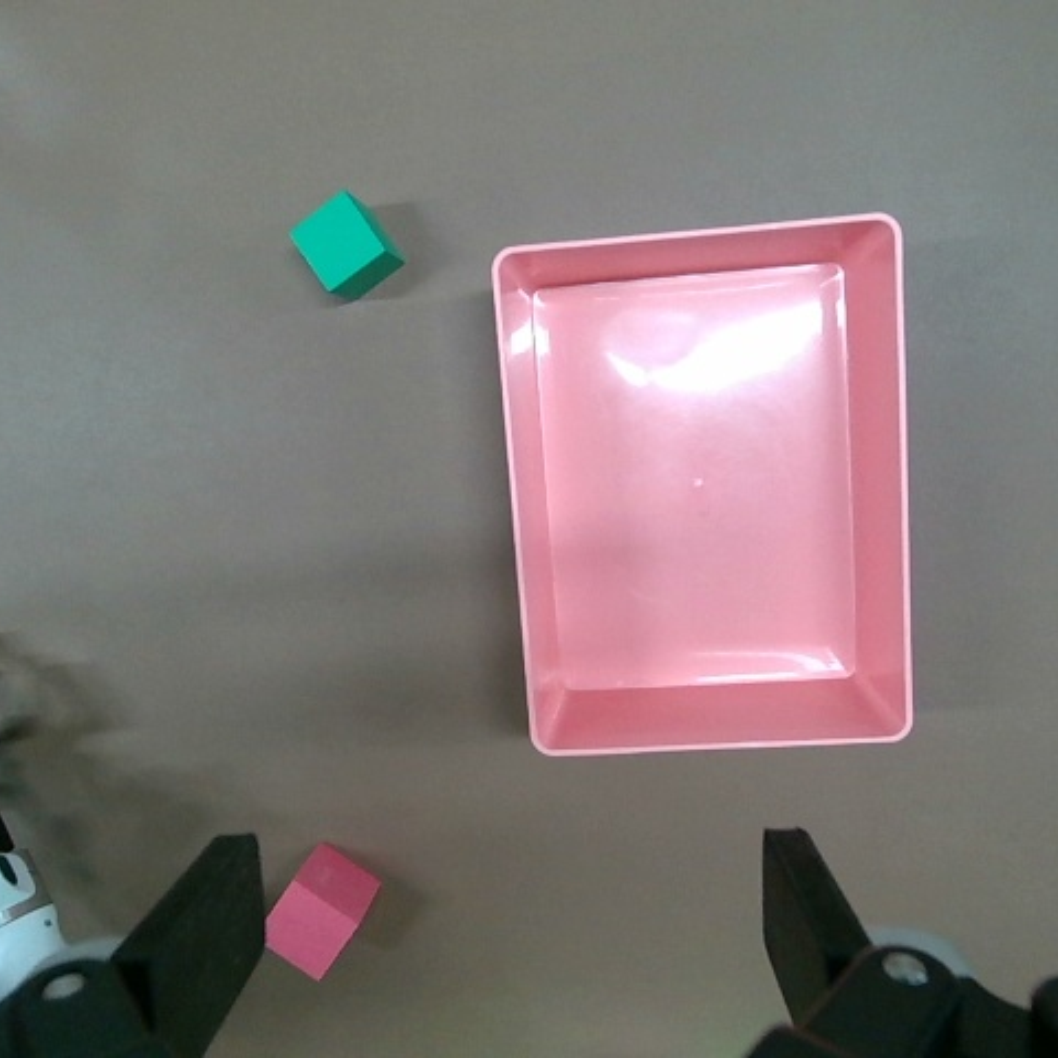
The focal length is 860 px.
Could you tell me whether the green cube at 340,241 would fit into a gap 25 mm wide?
no

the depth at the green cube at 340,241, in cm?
Around 56.8 cm.

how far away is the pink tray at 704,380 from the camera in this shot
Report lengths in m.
Maybe 0.607 m.

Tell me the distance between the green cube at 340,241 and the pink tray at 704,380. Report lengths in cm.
Around 26.6 cm, point to point.

